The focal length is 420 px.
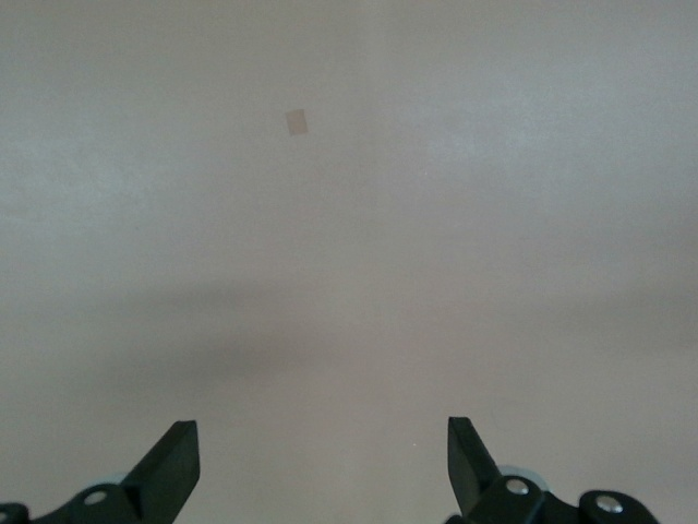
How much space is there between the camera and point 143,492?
0.114 m

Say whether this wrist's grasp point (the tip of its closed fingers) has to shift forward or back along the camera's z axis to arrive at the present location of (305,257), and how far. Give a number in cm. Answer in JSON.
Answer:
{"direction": "forward", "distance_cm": 39.6}

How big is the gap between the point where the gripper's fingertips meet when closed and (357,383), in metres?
0.439

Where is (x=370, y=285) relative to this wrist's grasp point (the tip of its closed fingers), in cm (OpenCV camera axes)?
(3.4, -3.7, 40.3)

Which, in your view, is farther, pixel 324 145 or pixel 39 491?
pixel 39 491

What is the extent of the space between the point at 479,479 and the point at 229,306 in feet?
1.637

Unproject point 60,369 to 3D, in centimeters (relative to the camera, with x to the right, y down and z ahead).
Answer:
(-40.6, 14.3, 58.3)

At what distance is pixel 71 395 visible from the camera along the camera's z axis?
589mm

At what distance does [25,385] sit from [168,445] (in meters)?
0.619

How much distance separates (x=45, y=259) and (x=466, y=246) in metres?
0.560

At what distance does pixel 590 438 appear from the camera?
608mm

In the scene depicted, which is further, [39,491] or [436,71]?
[39,491]

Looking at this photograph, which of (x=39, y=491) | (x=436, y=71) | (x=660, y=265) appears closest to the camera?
(x=436, y=71)

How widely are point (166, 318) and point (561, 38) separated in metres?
0.623

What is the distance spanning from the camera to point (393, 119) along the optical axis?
0.532 m

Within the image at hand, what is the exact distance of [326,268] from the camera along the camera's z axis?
563mm

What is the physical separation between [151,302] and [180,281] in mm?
52

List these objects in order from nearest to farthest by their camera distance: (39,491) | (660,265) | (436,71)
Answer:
(436,71) → (660,265) → (39,491)

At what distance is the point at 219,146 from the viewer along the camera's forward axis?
53.6cm

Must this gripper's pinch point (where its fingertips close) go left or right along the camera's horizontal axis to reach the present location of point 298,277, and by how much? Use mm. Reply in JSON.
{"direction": "left", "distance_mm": 62}

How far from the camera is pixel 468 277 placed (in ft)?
1.860

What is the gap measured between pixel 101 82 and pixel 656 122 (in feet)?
2.302

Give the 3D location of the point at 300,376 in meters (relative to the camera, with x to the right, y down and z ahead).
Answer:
(-0.072, 0.152, 0.588)

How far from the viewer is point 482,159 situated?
54.1cm

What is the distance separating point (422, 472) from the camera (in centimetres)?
61.5

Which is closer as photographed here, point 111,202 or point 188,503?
point 111,202

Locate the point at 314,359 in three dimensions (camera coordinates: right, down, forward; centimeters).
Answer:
(-5.2, 12.8, 58.4)
